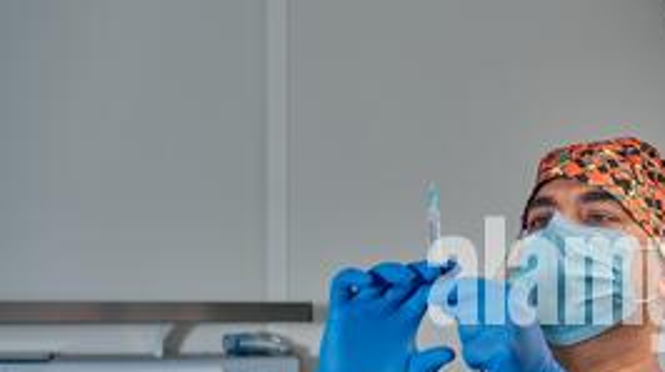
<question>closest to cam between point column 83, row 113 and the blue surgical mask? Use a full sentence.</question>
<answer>Of the two, point column 83, row 113 and the blue surgical mask, the one nearest the camera is the blue surgical mask.</answer>
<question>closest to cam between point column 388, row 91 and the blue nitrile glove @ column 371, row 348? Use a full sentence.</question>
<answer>Of the two, point column 388, row 91 and the blue nitrile glove @ column 371, row 348, the one nearest the camera is the blue nitrile glove @ column 371, row 348.</answer>
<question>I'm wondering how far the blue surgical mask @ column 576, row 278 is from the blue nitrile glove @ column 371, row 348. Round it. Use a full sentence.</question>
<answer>The blue surgical mask @ column 576, row 278 lies at a distance from the blue nitrile glove @ column 371, row 348 of about 1 foot.</answer>
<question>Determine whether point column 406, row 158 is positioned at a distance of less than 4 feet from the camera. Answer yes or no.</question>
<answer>No.</answer>
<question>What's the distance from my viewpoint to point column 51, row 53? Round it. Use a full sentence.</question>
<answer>Measured from the camera, point column 51, row 53 is 9 feet away.</answer>
